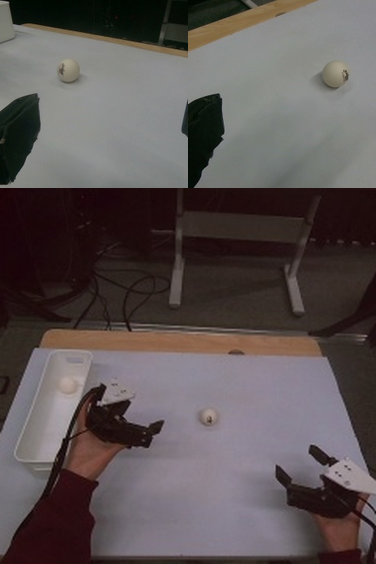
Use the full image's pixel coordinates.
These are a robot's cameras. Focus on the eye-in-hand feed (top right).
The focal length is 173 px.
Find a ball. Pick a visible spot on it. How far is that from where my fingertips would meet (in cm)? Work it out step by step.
Where the fingertips would meet: pixel (305, 106), depth ≈ 11.4 cm
Ball: pixel (336, 74), depth ≈ 24.6 cm
Forward = object depth − fingertip depth = 24.6 − 11.4 = 13.2 cm
Right of the fingertips ≈ 5.4 cm
Down from the fingertips ≈ -3.8 cm
Total distance = √(forward² + right² + down²) = √(13.2² + 5.4² + (-3.8)²) = 14.8 cm
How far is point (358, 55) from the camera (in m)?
0.322
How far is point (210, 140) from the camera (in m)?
0.074
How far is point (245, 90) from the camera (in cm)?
26.1
